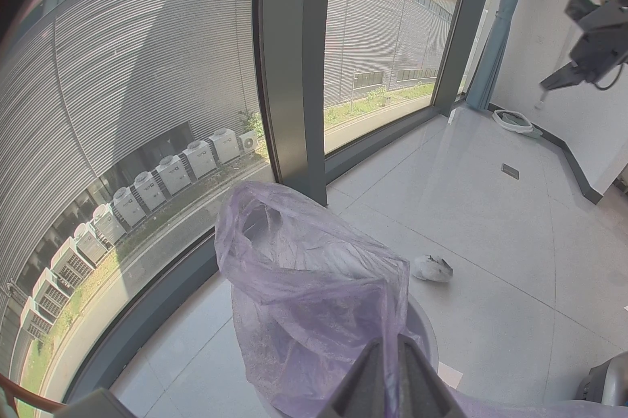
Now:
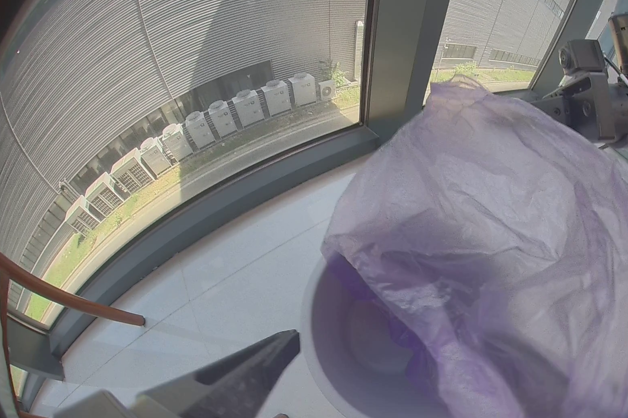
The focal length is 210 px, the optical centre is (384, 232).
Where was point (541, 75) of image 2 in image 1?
[439, 88]
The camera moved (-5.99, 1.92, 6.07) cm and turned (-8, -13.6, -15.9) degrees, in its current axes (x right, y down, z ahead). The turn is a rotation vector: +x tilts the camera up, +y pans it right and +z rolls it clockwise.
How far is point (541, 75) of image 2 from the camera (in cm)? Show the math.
Same point in image 1: (439, 88)
Lens distortion: too large to triangulate
Depth by eye ≈ 103.6 cm
